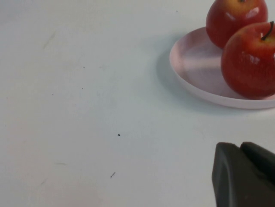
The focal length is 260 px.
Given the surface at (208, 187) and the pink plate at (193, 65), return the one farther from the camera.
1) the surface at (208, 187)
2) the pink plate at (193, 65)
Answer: 2) the pink plate at (193, 65)
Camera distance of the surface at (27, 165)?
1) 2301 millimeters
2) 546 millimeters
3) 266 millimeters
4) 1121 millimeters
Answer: 3) 266 millimeters
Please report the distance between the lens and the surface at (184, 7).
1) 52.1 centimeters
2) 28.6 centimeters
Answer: 1) 52.1 centimeters
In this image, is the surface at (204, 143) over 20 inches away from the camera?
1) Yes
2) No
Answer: 2) No
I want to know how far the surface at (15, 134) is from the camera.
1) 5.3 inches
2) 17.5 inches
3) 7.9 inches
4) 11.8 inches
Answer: 4) 11.8 inches
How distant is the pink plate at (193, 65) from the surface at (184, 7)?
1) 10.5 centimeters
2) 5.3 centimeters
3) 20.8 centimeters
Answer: 3) 20.8 centimeters
